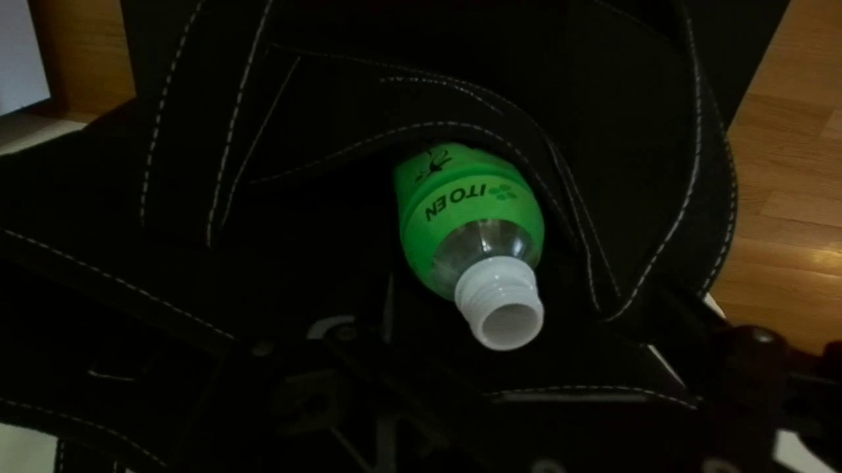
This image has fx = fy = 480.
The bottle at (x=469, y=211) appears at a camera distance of 7.5 inches.
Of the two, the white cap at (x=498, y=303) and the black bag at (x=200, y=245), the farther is the black bag.
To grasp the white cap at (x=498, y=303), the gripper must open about 1.1 inches.
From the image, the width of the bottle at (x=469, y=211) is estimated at 2.3 inches.
